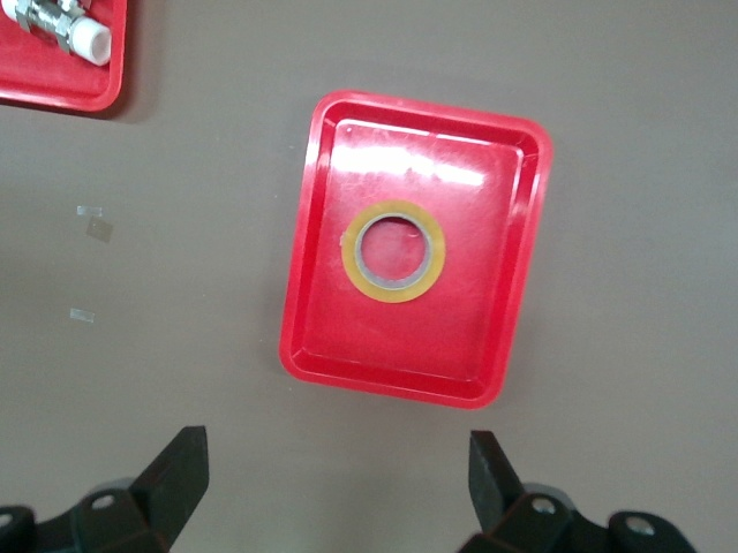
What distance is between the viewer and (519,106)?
50.4cm

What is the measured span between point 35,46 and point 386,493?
68.7cm

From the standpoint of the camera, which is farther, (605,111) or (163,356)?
(163,356)

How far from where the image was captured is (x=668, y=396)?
1.780 ft

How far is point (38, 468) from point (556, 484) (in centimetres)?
68.1

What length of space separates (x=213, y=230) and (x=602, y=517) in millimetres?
610

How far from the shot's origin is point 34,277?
55.5cm

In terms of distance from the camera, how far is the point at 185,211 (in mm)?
537

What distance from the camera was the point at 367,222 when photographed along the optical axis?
1.666ft

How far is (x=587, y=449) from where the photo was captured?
55.6 centimetres

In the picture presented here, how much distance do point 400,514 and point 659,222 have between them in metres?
0.481

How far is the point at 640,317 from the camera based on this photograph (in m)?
0.531

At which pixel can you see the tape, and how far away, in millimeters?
(393, 249), 533 millimeters

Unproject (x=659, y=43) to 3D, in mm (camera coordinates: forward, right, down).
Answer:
(488, 317, -260)

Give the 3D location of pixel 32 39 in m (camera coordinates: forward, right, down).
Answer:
(0.512, -0.391, -0.276)

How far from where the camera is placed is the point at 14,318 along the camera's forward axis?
56.4 cm

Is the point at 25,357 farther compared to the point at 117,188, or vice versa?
the point at 25,357
